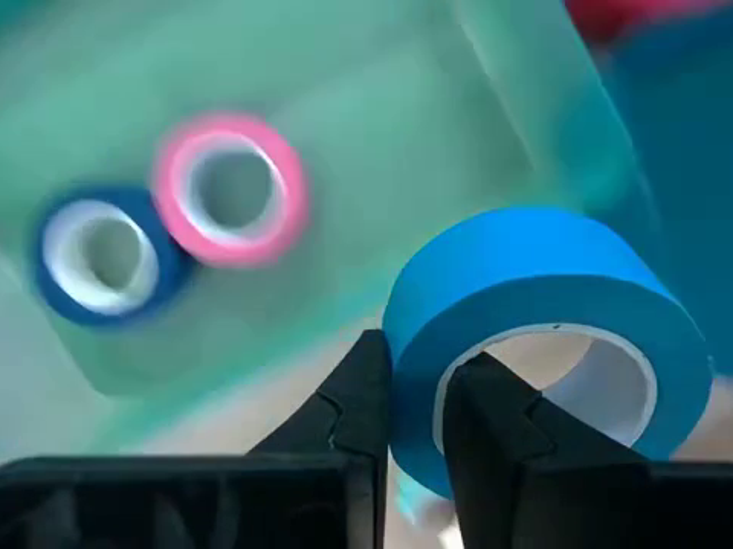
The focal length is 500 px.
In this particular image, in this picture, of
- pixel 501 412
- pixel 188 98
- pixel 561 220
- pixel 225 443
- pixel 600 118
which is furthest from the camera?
pixel 225 443

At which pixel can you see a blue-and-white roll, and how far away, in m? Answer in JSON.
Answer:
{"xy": [104, 255], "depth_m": 0.221}

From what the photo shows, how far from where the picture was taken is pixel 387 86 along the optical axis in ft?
0.72

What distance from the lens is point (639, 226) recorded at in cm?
22.6

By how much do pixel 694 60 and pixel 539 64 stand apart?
7.6 cm

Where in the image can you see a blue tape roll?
(545, 343)

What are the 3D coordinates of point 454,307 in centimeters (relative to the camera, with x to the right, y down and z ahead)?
(1.5, 0.5, 8.3)

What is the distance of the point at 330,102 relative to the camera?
0.22 meters

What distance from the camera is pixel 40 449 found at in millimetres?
245

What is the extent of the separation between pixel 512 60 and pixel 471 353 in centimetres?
16.9

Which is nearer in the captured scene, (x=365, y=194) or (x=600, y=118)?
(x=600, y=118)

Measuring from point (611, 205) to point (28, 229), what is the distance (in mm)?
270

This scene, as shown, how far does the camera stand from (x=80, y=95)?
0.22 meters

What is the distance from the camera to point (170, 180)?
202 millimetres

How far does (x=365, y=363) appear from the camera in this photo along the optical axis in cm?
8.8

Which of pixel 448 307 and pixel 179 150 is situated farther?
pixel 179 150

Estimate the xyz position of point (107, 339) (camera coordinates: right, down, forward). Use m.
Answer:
(-0.125, 0.031, 0.237)

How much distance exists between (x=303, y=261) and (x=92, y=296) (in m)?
0.09

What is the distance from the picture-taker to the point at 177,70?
220mm
